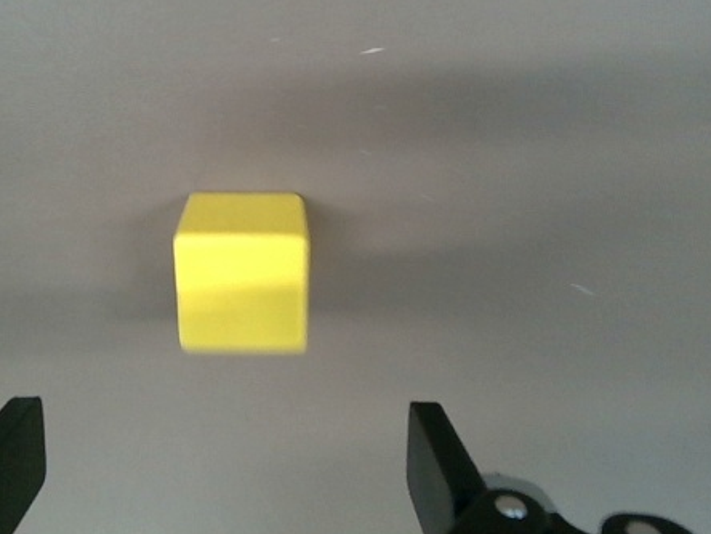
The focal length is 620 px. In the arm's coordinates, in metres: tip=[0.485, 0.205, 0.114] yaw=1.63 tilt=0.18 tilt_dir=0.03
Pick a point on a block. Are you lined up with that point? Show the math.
Block: at (241, 270)
Going straight down, the gripper lands at: (242, 298)
Offset right in the picture ~ -0.001 m
Offset up in the picture ~ 0.011 m
Picture right, in the arm's axes = (cos(yaw), sin(yaw)) = (cos(1.63), sin(1.63)) = (-0.059, 0.998)
Picture up, in the arm's axes = (-sin(yaw), cos(yaw)) = (-0.998, -0.059)
Move = offset right * picture right + offset up * picture up = -0.001 * (-0.059, 0.998) + 0.011 * (-0.998, -0.059) = (-0.011, -0.002) m
Target = tip + move = (0.485, 0.205) + (-0.011, -0.002) = (0.474, 0.203) m
Distance to move = sqrt((-0.011)**2 + (-0.002)**2) = 0.011 m
Lined up (within 0.02 m)? 0.011 < 0.02, so yes
